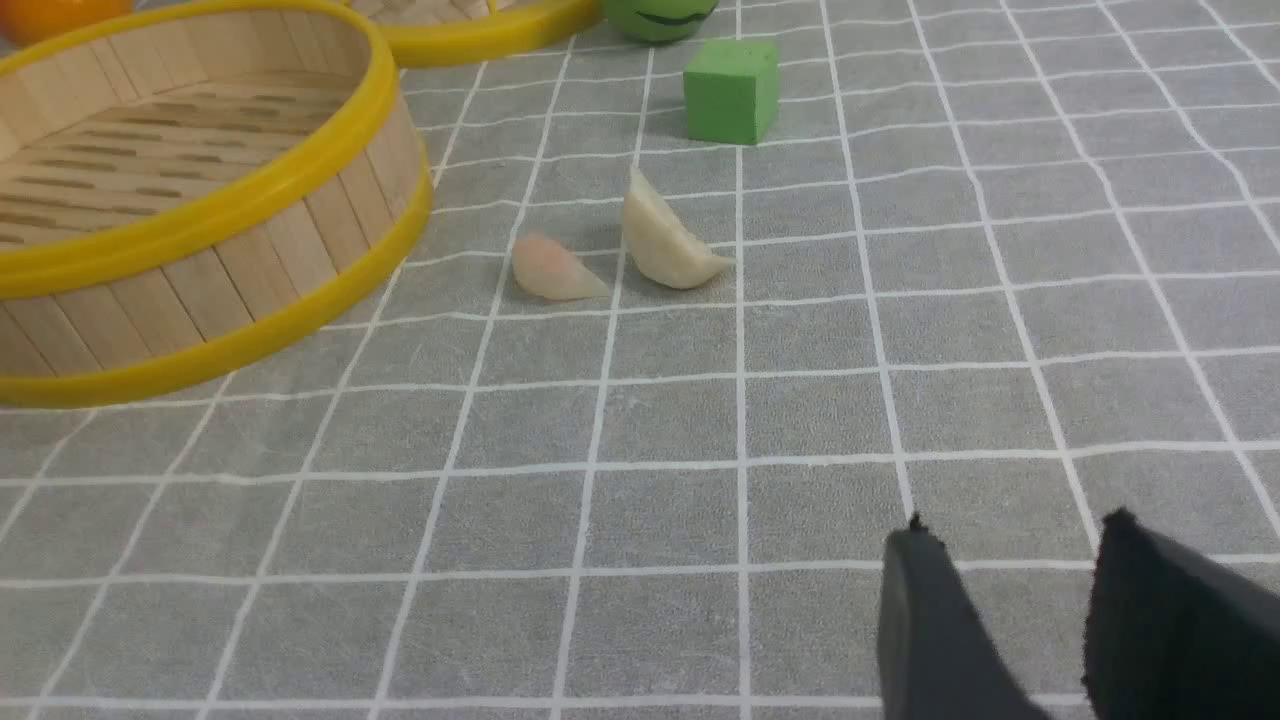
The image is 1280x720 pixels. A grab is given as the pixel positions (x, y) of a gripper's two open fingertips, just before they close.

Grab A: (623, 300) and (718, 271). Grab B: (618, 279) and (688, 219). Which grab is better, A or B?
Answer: B

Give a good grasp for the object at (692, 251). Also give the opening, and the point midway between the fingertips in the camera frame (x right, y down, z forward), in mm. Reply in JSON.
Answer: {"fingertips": [[623, 283], [706, 228]], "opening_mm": 47, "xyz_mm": [3, -49, 362]}

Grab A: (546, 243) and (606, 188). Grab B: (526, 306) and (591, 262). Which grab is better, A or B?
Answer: B

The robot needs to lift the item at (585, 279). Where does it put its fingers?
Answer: [[517, 308], [584, 255]]

